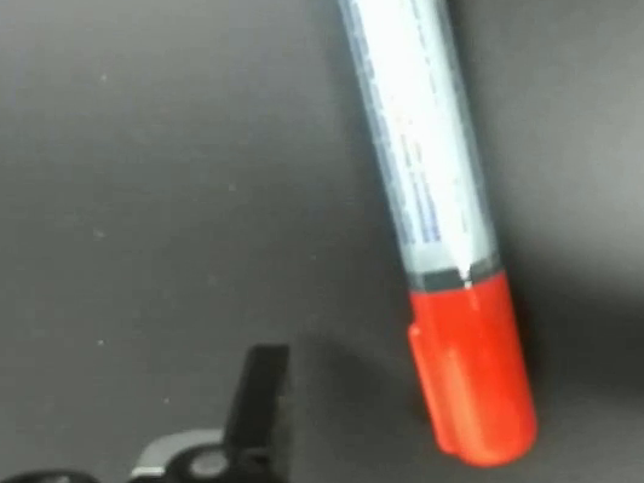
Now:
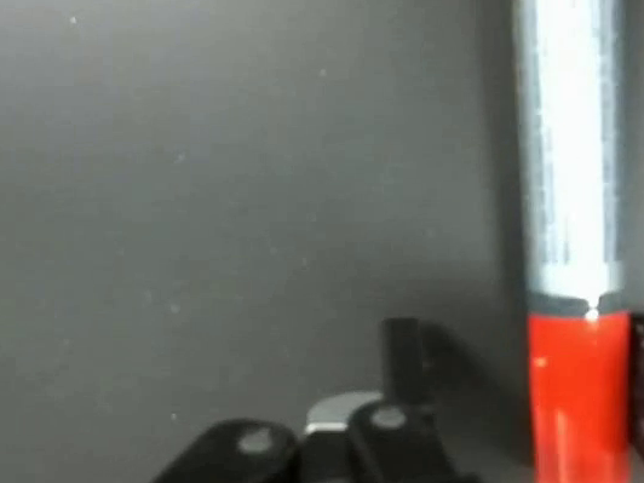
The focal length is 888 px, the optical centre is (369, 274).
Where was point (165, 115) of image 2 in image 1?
[89, 33]
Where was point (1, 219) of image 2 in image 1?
out of view
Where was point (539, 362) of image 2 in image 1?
moved
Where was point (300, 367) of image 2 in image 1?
[230, 295]
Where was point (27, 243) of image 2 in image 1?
out of view
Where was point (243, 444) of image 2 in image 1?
on the gripper
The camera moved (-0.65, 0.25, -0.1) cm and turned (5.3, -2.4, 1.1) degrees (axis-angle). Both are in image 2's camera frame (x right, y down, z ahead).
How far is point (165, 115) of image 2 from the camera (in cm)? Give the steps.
Same point in image 1: (89, 33)
Lens distortion: small
Without the rotation = (89, 33) rotated by (-5.3, 2.4, -1.1) degrees = (131, 126)
Parallax in x = 131 - 165 = -34 px
Pixels from centre = 131 - 369 = -238 px
Depth = (focal length · move right - pixels from centre · move ahead) / parallax = (888 · (-0.65) - (-238) · (-0.1)) / (-34) = (-577.2 - 23.8) / (-34) = -601 / (-34) = 17.7 cm
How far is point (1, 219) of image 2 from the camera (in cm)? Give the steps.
Same point in image 1: out of view, so can't triangulate
Depth by eye ≈ 18.2 cm
